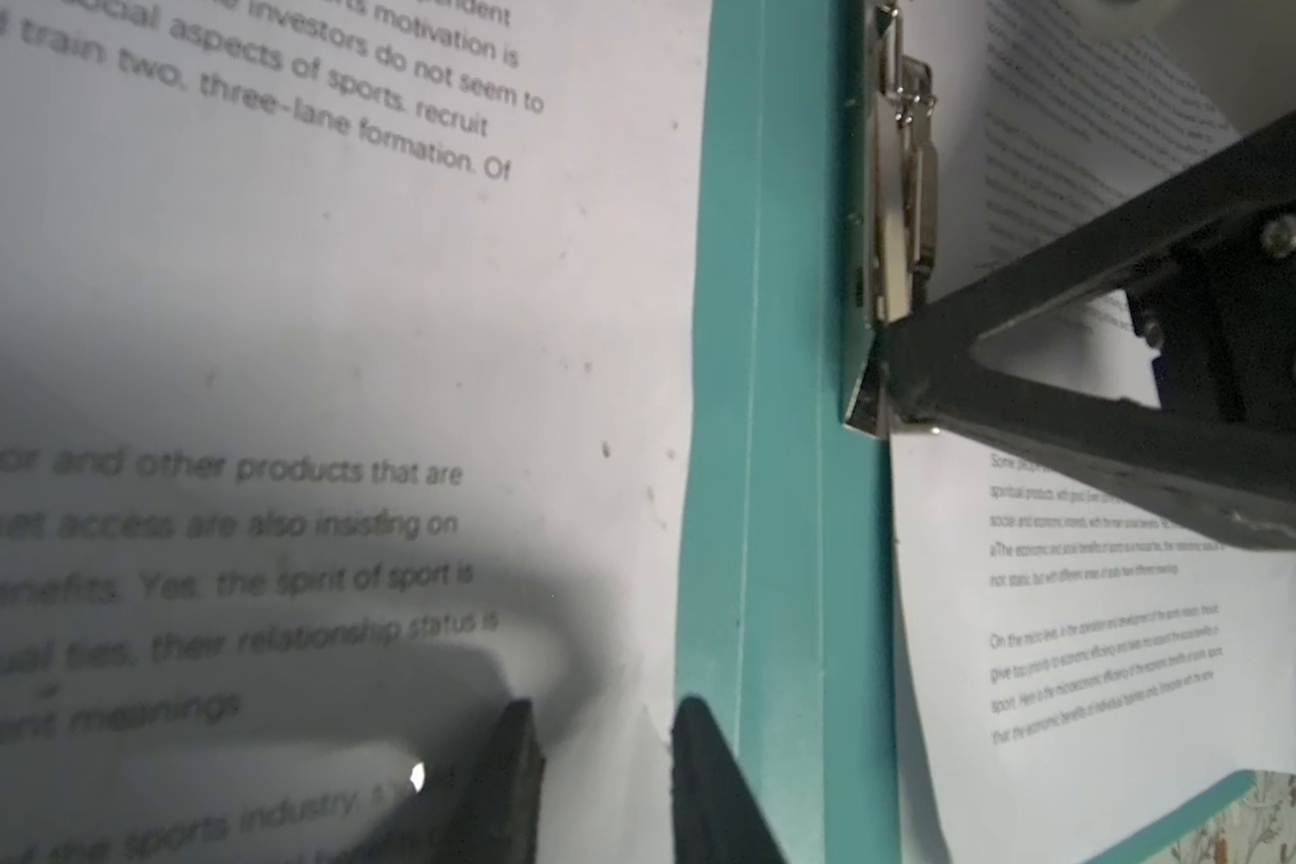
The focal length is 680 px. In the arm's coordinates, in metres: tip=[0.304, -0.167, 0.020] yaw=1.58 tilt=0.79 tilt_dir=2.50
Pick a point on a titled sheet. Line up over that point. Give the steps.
Titled sheet: at (170, 84)
Spot straight below the gripper: (569, 726)
Error right in the picture ~ -0.055 m
Error up in the picture ~ 0.079 m
Picture right, in the arm's axes = (cos(yaw), sin(yaw)) = (cos(1.58), sin(1.58)) = (-0.009, 1.000)
Picture up, in the arm's axes = (-sin(yaw), cos(yaw)) = (-1.000, -0.009)
Move = error right * picture right + error up * picture up = -0.055 * (-0.009, 1.000) + 0.079 * (-1.000, -0.009) = (-0.079, -0.056) m
Goal = tip + move = (0.304, -0.167) + (-0.079, -0.056) = (0.225, -0.223) m
Distance to move = sqrt((-0.079)**2 + (-0.056)**2) = 0.097 m
Lined up before moving (within 0.02 m)? 0.097 >= 0.02, so no
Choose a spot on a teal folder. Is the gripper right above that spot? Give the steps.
Teal folder: at (784, 651)
Spot straight below the gripper: (569, 726)
Error right in the picture ~ 0.046 m
Error up in the picture ~ 0.003 m
Picture right, in the arm's axes = (cos(yaw), sin(yaw)) = (cos(1.58), sin(1.58)) = (-0.009, 1.000)
Picture up, in the arm's axes = (-sin(yaw), cos(yaw)) = (-1.000, -0.009)
Move = error right * picture right + error up * picture up = 0.046 * (-0.009, 1.000) + 0.003 * (-1.000, -0.009) = (-0.003, 0.046) m
Goal = tip + move = (0.304, -0.167) + (-0.003, 0.046) = (0.301, -0.121) m
Distance to move = sqrt((-0.003)**2 + 0.046**2) = 0.046 m
Lined up (within 0.02 m)? 0.046 >= 0.02, so no
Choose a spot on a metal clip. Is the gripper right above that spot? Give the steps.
Metal clip: at (891, 105)
Spot straight below the gripper: (569, 726)
Error right in the picture ~ 0.071 m
Error up in the picture ~ 0.104 m
Picture right, in the arm's axes = (cos(yaw), sin(yaw)) = (cos(1.58), sin(1.58)) = (-0.009, 1.000)
Picture up, in the arm's axes = (-sin(yaw), cos(yaw)) = (-1.000, -0.009)
Move = error right * picture right + error up * picture up = 0.071 * (-0.009, 1.000) + 0.104 * (-1.000, -0.009) = (-0.105, 0.070) m
Goal = tip + move = (0.304, -0.167) + (-0.105, 0.070) = (0.199, -0.097) m
Distance to move = sqrt((-0.105)**2 + 0.070**2) = 0.126 m
Lined up (within 0.02 m)? 0.126 >= 0.02, so no
